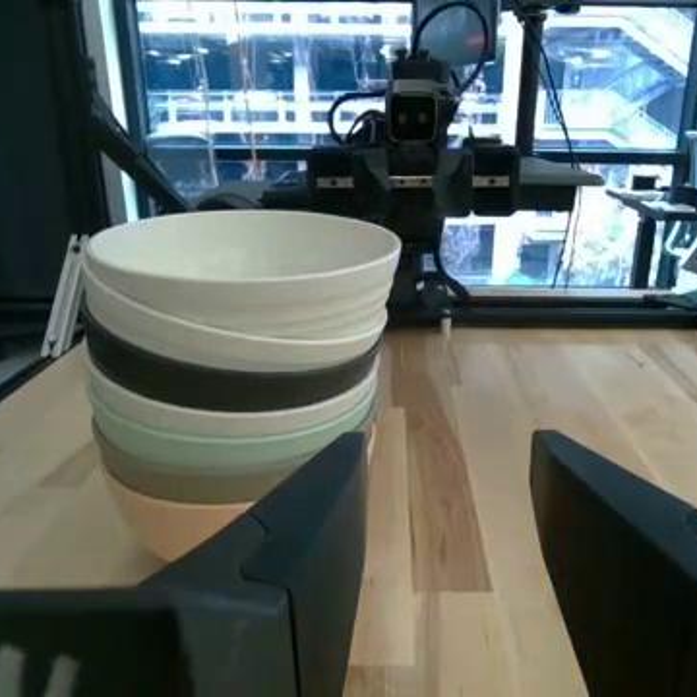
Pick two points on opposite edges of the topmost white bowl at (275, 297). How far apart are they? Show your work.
Physical size ≈ 12.6 cm
Opposite edges: (95, 274), (392, 274)
Size in the image = 392 - 95 = 297 px
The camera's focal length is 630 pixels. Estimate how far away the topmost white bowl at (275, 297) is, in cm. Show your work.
Depth = focal length × physical size / size in the image = 630 × 12.6 / 297 = 26.7 cm
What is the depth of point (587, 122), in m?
3.55
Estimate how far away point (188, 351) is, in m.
0.26
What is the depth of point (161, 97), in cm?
350.7
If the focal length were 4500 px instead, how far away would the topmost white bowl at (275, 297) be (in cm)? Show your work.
Depth = focal length × physical size / size in the image = 4500 × 12.6 / 297 = 190.9 cm
